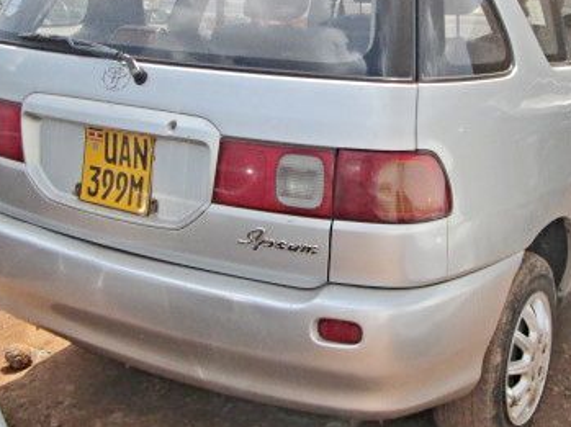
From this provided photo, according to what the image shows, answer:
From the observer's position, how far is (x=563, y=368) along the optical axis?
310 centimetres

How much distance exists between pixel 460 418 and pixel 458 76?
3.36 feet

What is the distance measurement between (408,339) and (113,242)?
2.73 feet

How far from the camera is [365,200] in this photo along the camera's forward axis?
1829 mm

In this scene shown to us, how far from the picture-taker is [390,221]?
72.2 inches

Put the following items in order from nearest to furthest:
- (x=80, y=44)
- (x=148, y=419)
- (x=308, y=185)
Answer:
(x=308, y=185) → (x=80, y=44) → (x=148, y=419)

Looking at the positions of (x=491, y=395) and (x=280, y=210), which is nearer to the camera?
(x=280, y=210)

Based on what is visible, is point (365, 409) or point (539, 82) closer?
point (365, 409)

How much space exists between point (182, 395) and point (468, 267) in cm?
132

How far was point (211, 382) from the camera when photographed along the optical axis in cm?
209

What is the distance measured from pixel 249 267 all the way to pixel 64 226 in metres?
0.62

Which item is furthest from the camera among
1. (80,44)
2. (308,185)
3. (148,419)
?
(148,419)

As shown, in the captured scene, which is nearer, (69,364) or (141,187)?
(141,187)

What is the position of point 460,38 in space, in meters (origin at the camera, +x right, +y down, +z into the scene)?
(0.47, -0.47, 2.04)

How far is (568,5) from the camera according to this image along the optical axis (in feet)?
8.79

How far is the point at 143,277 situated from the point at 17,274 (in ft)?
1.61

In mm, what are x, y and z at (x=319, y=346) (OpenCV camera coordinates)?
(83, 312, 1890)

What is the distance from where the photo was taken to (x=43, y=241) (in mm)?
2273

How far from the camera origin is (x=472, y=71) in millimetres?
2044

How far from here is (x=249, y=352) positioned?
1972mm

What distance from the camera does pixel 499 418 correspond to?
7.77 ft

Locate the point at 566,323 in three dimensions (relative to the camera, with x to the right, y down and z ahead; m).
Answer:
(1.26, 0.49, 3.49)

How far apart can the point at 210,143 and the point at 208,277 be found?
34 cm
